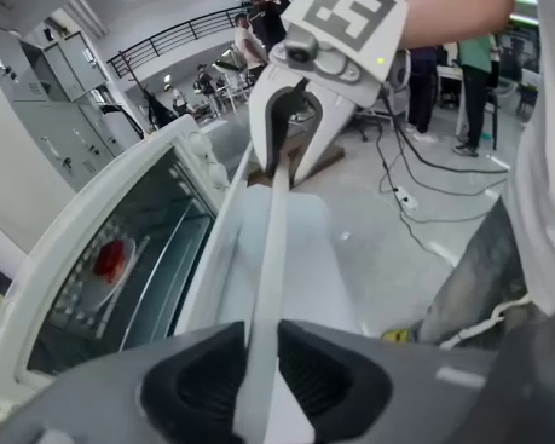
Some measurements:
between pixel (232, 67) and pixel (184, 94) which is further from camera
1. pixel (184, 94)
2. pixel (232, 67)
1.
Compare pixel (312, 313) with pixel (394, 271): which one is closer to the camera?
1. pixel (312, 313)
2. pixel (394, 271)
1.
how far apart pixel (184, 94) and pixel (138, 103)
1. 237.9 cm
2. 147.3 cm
2.
